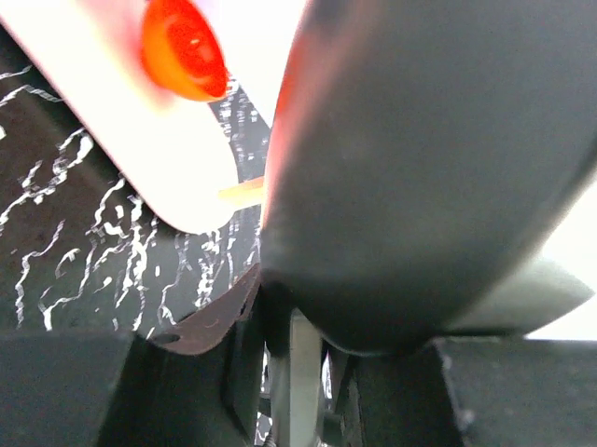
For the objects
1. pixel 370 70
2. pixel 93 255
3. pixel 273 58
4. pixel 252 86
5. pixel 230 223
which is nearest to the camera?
pixel 370 70

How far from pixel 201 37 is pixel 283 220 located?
385mm

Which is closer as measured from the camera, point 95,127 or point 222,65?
point 95,127

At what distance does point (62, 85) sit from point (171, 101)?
0.13 metres

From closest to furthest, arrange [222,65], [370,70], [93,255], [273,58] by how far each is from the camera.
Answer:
[370,70] → [93,255] → [222,65] → [273,58]

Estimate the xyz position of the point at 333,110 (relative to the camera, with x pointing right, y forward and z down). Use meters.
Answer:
(0.007, 0.072, -0.023)

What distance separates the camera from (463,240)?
2.01 inches

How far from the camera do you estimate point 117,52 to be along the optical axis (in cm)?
34.6

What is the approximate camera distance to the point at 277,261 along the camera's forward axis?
3.73 inches

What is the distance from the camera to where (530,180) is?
4.4 centimetres

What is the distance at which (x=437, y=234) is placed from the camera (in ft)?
0.18

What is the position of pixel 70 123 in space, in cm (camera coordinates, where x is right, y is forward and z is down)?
(-19.9, 31.3, -9.0)

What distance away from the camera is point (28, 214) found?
0.26 metres

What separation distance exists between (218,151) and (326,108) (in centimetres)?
42.1

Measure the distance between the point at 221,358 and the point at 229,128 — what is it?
0.55 m

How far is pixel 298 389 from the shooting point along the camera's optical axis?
0.324 ft

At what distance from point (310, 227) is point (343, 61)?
0.112 feet

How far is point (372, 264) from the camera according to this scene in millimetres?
64

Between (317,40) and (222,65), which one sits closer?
(317,40)

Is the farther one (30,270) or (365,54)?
(30,270)

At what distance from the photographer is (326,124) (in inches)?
2.89

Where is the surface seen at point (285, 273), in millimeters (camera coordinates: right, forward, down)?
(-3, 91, 12)

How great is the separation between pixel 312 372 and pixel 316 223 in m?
0.04
